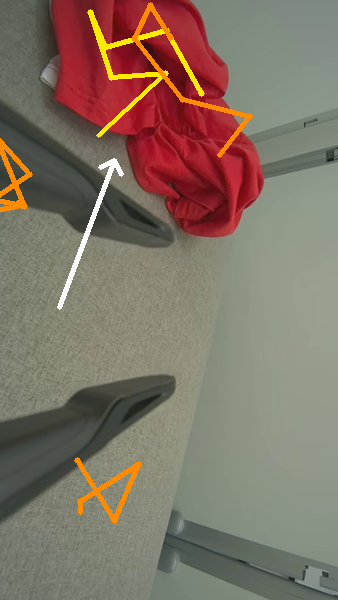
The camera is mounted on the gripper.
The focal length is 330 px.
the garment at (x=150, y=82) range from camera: 27.5 cm
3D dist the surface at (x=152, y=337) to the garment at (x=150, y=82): 22.4 cm
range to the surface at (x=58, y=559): 21.5 cm
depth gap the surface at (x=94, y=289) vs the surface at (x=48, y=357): 3.5 cm
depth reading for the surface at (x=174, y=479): 34.1 cm
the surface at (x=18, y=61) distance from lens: 21.6 cm
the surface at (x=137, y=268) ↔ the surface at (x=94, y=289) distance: 5.5 cm
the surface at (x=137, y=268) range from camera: 29.4 cm
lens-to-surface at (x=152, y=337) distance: 30.9 cm
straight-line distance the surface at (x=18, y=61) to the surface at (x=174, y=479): 38.4 cm
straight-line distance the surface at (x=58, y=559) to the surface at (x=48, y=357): 13.4 cm
